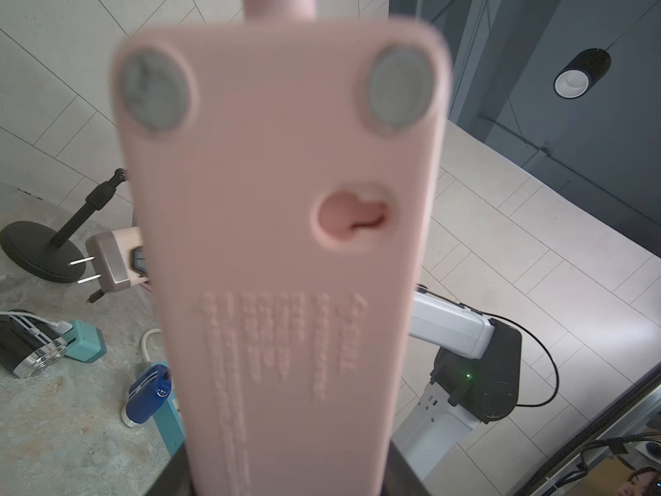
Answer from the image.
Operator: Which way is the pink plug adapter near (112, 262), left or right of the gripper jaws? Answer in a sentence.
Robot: For the pink plug adapter near (112, 262), it's left.
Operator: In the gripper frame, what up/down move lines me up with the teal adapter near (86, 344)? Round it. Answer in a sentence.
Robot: Move 16 centimetres down.
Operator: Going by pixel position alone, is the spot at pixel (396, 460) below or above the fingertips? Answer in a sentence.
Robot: In the image, the spot at pixel (396, 460) is below the fingertips.
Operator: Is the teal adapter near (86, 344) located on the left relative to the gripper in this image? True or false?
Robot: True
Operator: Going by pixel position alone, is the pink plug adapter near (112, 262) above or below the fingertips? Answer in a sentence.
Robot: The pink plug adapter near (112, 262) appears above the fingertips in the picture.
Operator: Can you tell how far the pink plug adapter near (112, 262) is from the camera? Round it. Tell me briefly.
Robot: 22 centimetres or so.
